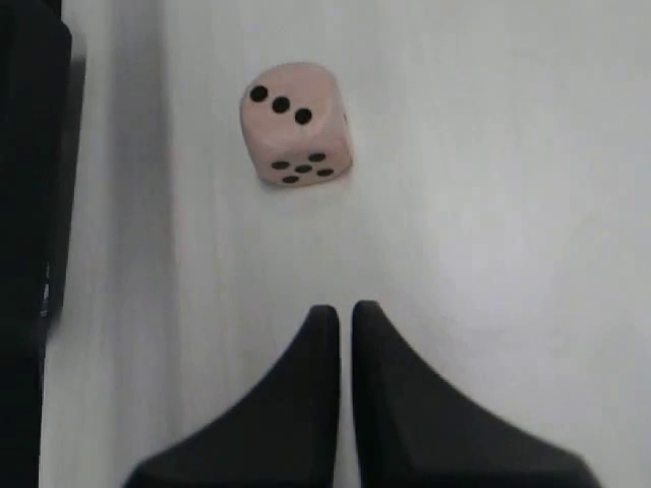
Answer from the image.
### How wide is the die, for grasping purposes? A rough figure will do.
Best guess: 3 cm.

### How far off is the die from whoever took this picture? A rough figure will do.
That's 14 cm.

